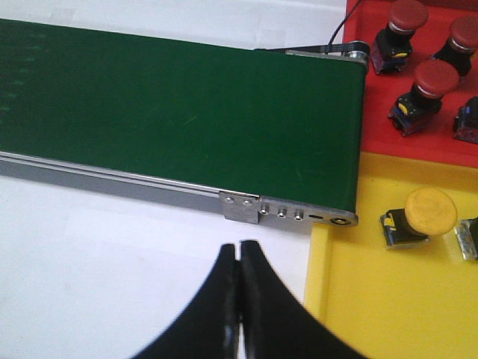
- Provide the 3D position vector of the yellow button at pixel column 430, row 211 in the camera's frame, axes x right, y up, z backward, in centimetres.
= [14.7, -3.1, -28.1]
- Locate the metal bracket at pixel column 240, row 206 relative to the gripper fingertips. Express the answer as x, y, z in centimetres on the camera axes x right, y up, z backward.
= [0.0, 0.1, -20.4]
